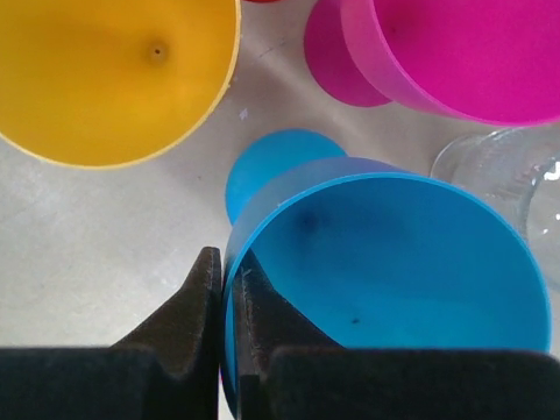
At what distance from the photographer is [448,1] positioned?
209 millimetres

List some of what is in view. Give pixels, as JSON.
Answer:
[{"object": "blue wine glass", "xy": [394, 267]}, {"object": "magenta glass", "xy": [510, 11]}]

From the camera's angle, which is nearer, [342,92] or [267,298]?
[267,298]

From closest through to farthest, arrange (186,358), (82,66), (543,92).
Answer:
(186,358), (543,92), (82,66)

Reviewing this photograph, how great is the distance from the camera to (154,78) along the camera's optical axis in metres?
0.231

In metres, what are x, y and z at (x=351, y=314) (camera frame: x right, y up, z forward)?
(0.022, -0.033, 0.165)

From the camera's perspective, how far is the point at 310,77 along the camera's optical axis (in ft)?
0.983

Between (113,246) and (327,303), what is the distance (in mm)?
186

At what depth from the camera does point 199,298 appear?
0.100 m

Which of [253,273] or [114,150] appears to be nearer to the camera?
[253,273]

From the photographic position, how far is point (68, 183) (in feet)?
0.984

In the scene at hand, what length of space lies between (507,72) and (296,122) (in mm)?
140

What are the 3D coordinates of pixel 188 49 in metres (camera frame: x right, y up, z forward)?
(-0.041, 0.071, 0.219)

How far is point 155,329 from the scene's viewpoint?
0.085m

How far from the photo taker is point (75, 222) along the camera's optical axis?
0.305 meters

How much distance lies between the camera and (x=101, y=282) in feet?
1.029

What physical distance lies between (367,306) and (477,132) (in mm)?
192

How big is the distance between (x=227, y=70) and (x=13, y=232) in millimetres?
233
